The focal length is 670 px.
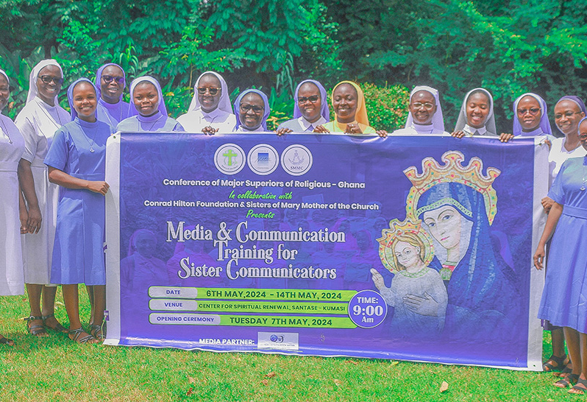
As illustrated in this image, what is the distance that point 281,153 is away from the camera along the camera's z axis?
528 centimetres

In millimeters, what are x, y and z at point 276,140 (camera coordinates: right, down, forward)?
(-136, -478, 5283)

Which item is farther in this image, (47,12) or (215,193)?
(47,12)

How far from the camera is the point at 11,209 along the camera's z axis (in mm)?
5341

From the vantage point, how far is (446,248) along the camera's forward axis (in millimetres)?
5190

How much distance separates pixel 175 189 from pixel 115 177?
49 cm

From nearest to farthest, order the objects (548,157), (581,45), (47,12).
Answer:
(548,157) < (581,45) < (47,12)

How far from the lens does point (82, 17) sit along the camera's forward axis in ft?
49.8

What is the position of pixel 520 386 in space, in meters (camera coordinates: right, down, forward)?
(1.64, 1.34, 4.80)

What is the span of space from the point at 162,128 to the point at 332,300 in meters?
2.08

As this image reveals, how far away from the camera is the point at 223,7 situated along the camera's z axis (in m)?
14.4

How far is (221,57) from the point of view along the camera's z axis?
14070 mm

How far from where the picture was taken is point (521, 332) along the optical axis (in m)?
5.15

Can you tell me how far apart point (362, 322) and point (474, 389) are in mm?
1002

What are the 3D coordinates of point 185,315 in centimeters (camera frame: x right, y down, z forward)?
(-88, 93, 545)

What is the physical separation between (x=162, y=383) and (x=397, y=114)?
871 cm

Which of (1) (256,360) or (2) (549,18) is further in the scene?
(2) (549,18)

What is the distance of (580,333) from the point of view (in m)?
4.69

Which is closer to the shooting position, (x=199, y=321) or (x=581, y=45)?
(x=199, y=321)

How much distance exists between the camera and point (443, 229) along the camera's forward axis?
519 centimetres

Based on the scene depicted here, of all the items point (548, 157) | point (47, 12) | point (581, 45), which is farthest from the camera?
point (47, 12)

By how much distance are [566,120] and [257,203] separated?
8.25ft

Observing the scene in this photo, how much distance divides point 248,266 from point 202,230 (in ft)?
1.55
